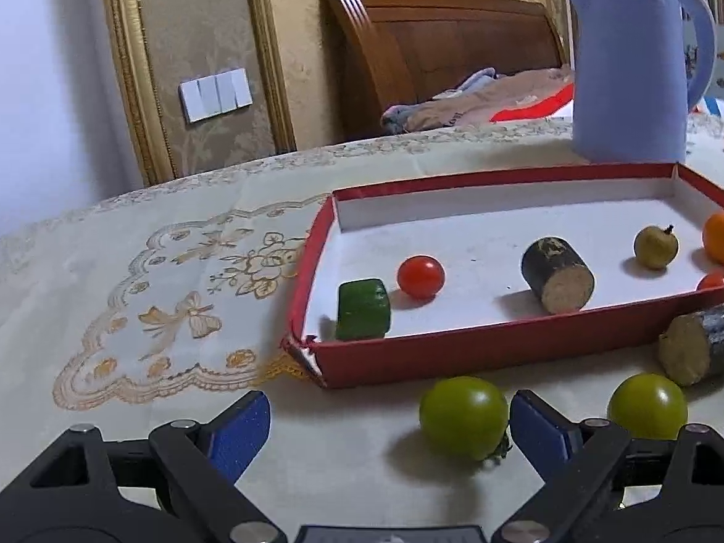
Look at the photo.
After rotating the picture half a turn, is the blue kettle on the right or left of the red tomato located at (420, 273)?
left
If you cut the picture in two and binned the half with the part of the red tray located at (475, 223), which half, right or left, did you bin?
right
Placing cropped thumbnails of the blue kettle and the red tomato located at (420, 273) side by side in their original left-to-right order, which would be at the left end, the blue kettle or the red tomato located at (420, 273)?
the red tomato
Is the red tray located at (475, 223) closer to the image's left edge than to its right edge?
no
